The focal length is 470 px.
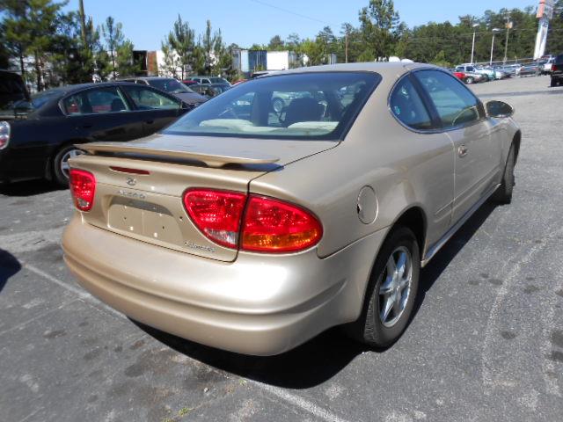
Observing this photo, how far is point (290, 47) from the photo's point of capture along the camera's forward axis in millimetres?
69688

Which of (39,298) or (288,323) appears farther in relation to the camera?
(39,298)

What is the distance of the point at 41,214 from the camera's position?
18.0 ft

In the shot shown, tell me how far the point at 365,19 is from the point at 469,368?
5072cm

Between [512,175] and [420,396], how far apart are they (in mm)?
3627

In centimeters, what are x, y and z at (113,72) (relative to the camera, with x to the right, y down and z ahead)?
(-908, -747, 2534)

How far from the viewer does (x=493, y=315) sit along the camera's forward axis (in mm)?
2891

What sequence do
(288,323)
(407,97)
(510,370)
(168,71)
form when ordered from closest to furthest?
(288,323) < (510,370) < (407,97) < (168,71)

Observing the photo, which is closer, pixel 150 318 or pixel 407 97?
pixel 150 318

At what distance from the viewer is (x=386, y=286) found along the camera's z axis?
8.23 feet

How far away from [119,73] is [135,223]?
26.9 meters

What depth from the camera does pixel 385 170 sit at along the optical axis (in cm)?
235

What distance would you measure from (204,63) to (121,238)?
128 feet

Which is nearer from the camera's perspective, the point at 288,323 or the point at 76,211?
the point at 288,323

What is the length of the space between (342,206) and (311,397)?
948 millimetres

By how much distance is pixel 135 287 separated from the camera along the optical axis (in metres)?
2.13

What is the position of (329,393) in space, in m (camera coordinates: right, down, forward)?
(0.23, 0.88, 2.27)

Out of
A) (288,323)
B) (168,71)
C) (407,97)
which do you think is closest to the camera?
(288,323)

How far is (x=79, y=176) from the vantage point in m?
2.54

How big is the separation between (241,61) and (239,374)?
52334 mm

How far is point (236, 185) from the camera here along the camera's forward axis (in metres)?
1.88

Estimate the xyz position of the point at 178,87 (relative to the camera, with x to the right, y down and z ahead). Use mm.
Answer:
(-3324, -3975, 15117)

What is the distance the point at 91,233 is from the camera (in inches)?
98.5
